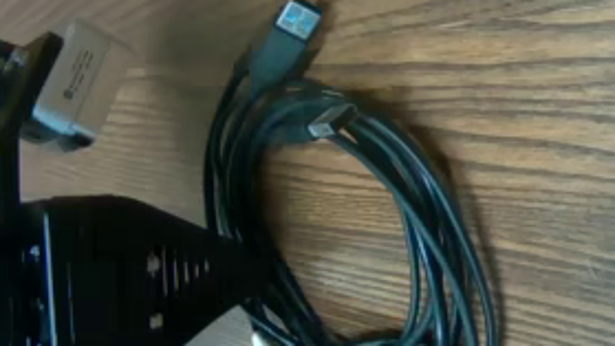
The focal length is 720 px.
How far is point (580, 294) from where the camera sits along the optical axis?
209mm

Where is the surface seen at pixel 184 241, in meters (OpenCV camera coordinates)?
(-0.045, 0.026, 0.287)

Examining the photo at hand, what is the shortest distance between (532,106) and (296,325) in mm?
164

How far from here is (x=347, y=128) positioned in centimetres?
25.8

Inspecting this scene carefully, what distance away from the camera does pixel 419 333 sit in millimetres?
264

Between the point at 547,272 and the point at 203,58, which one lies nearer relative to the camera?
the point at 547,272

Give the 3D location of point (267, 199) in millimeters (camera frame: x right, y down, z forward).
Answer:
(-16, 12, 325)

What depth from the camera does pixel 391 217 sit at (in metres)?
0.267

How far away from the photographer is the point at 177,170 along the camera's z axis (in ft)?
1.246

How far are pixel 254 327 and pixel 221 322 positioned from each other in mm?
53

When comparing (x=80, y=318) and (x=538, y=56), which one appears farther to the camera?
(x=80, y=318)

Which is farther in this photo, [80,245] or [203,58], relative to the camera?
[203,58]

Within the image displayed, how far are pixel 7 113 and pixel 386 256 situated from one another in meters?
0.140

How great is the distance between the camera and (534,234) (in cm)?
21.7

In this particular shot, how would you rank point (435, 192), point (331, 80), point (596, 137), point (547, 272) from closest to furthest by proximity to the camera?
point (596, 137), point (547, 272), point (435, 192), point (331, 80)

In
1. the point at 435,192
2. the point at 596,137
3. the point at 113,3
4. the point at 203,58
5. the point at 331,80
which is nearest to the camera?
the point at 596,137

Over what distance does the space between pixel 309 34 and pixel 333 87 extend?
21 mm

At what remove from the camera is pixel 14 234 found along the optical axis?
10.32 inches

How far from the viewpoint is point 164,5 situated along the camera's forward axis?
345 mm

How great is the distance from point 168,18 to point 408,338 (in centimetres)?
18.2

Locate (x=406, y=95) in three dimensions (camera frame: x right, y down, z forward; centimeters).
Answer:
(3.4, -2.6, 24.3)

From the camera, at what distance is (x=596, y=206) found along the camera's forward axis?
0.197m

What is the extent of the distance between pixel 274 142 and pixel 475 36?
115 mm
